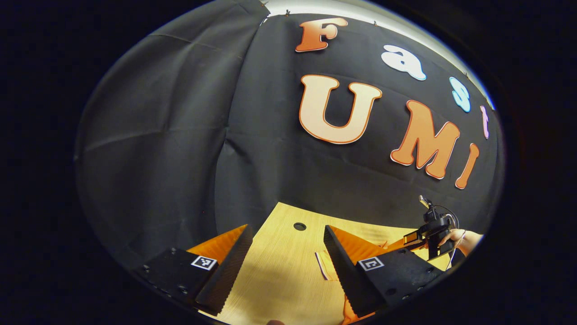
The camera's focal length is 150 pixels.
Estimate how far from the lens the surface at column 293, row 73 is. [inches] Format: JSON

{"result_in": 21.4}

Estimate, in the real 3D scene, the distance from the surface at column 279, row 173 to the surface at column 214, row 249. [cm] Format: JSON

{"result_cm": 61.9}

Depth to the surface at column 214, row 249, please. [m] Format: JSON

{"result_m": 0.087}

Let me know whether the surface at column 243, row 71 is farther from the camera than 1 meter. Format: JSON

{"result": false}

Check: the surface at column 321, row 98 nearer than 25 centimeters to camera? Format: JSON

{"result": false}

